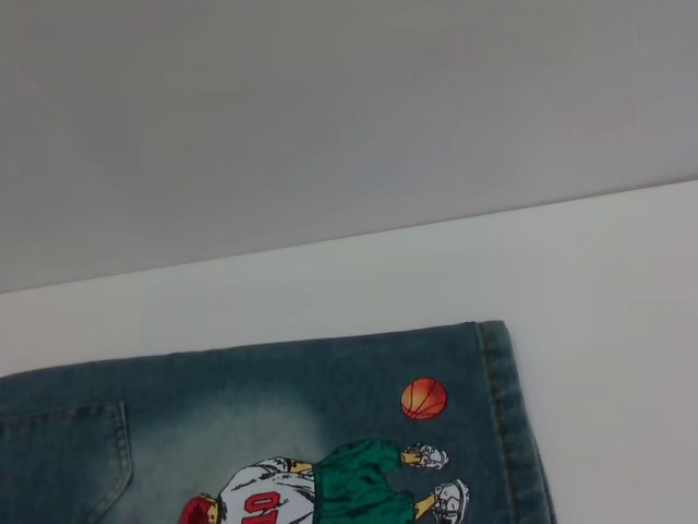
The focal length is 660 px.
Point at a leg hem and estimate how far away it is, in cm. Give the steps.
Pixel: (507, 415)
Edges: (496, 427), (528, 421)
Apparent size = √((528 - 496)² + (427 - 421)²) = 33 px
Actual size ≈ 1.8 cm
Distance from the camera = focal length · actual size / apparent size = 660 · 1.8 / 33 = 36.0 cm
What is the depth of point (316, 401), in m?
0.417
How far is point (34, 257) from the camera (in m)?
0.588
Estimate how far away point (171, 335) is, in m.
0.518
